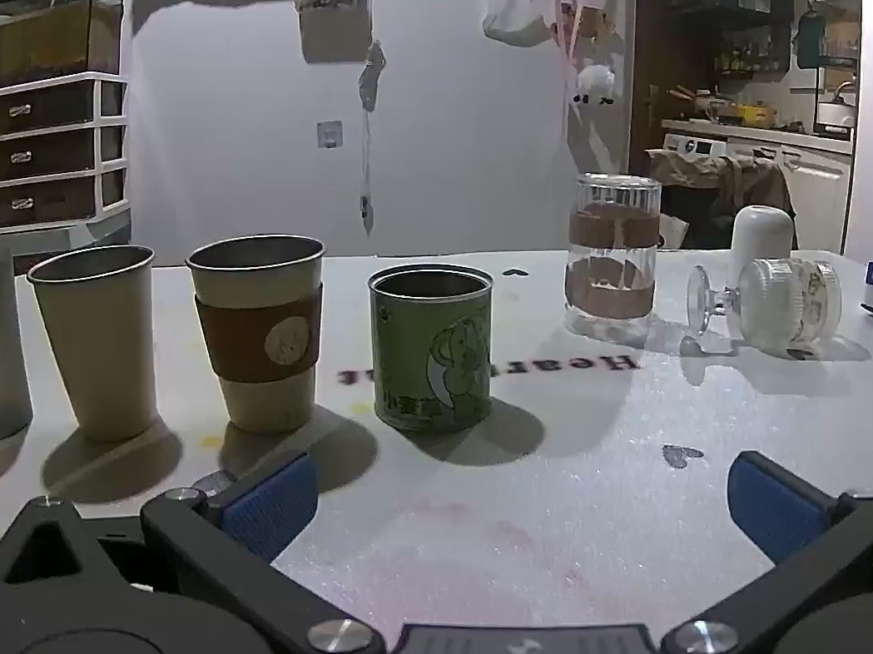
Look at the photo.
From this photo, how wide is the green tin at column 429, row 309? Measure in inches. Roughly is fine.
Something like 3 inches.
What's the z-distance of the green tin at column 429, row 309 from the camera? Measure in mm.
Looks like 332 millimetres.
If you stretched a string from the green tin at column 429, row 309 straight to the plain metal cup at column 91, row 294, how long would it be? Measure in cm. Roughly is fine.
I get 19 centimetres.
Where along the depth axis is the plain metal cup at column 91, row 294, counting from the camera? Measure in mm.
Roughly 275 millimetres.
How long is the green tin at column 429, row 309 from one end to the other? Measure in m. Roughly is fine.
Approximately 0.10 metres.
